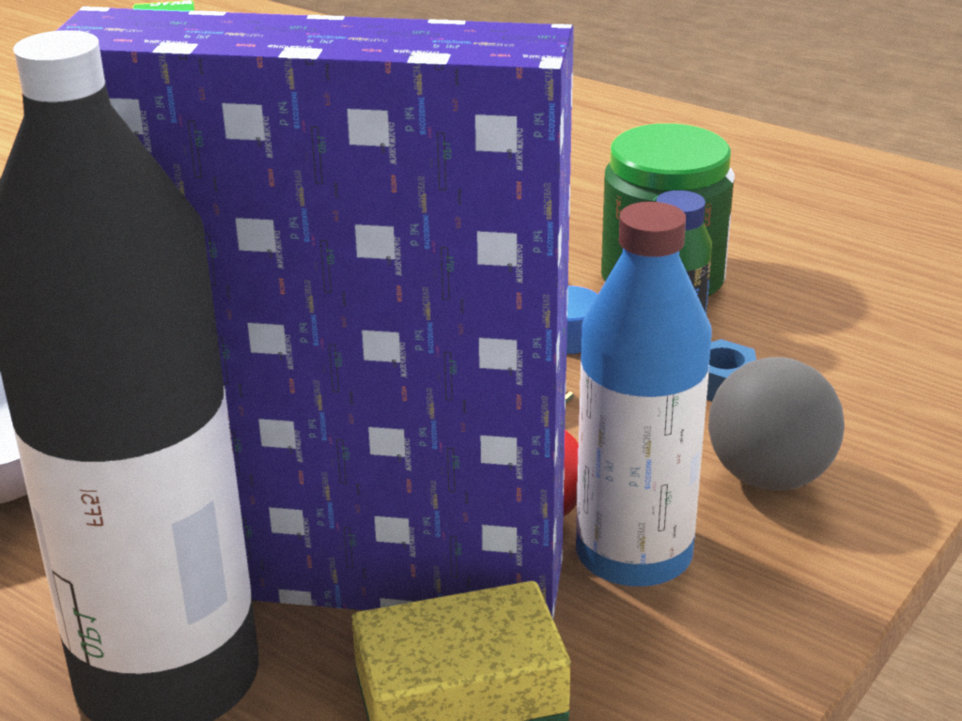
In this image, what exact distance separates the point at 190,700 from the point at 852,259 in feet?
1.937

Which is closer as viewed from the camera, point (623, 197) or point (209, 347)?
point (209, 347)

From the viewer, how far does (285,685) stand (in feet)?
2.248

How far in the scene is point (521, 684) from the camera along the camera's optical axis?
0.642 meters

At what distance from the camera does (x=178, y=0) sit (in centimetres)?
153.0

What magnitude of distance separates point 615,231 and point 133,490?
1.518ft

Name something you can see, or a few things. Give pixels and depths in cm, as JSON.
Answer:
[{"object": "bottle", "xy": [642, 406], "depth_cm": 68.2}]

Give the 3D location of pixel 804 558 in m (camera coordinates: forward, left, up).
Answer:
(0.758, -0.169, -0.103)

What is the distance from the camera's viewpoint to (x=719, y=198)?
0.941m

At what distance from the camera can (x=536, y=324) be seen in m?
0.623

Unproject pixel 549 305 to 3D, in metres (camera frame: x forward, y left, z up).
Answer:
(0.617, -0.029, 0.023)

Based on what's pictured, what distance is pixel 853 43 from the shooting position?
151.88 inches

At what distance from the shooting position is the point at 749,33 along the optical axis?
154.92 inches

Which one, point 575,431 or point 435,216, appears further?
point 575,431

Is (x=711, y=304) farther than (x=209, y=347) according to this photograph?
Yes

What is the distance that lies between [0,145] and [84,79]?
0.745 m

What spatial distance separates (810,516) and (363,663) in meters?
0.274

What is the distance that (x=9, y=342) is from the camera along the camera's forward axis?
557mm
